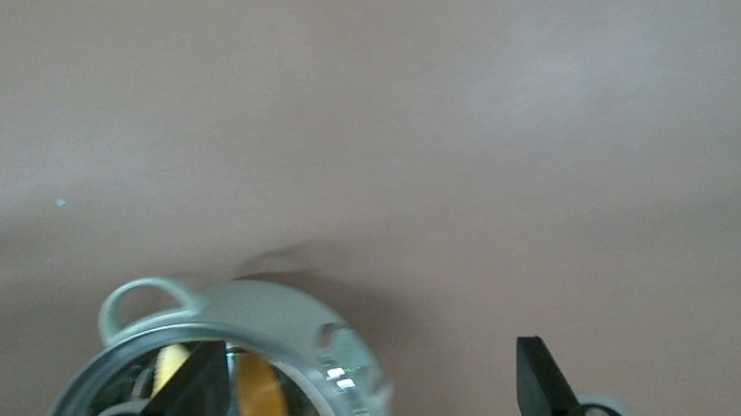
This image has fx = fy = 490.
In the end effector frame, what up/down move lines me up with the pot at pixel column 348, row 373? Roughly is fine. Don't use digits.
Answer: Down by twelve centimetres
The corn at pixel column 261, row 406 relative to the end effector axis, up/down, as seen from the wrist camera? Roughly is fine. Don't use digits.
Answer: Down by sixteen centimetres
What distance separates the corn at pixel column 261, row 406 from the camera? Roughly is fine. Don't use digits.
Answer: Thirty-nine centimetres
